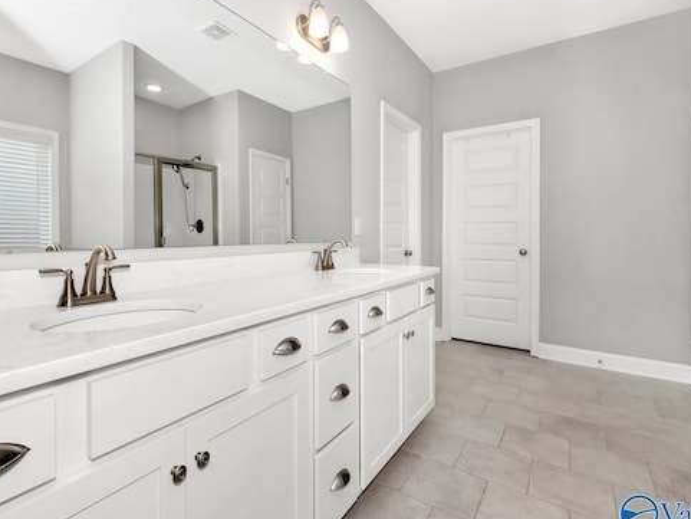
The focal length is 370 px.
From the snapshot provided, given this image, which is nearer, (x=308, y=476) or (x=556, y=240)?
(x=308, y=476)

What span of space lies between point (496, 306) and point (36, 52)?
3.66 m

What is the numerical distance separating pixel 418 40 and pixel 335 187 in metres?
1.83

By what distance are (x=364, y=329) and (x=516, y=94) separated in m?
2.97

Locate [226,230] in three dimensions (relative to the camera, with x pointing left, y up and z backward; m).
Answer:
(0.50, 0.12, -1.50)

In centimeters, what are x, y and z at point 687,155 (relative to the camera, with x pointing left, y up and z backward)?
(-238, 74, -286)

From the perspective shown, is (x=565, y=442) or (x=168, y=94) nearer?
(x=168, y=94)

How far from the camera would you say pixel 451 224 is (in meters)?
3.77

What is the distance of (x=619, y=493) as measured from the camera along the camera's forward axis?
1.70 meters

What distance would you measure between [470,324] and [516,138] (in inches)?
69.2

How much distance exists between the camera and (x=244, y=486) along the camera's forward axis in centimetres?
91

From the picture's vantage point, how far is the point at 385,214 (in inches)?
115

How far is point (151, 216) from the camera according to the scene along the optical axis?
122 centimetres

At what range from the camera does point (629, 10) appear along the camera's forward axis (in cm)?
281

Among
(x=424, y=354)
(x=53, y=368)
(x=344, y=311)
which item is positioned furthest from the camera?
(x=424, y=354)

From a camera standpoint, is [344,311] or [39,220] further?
[344,311]

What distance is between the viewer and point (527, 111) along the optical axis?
335 centimetres

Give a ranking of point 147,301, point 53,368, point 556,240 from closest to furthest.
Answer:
1. point 53,368
2. point 147,301
3. point 556,240

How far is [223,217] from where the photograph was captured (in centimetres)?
148

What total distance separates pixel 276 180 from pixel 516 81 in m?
2.71

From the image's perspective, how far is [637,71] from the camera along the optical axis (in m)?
2.97

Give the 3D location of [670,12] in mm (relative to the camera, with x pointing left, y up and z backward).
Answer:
(-2310, 1785, -2851)

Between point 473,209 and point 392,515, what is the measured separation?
2827 mm
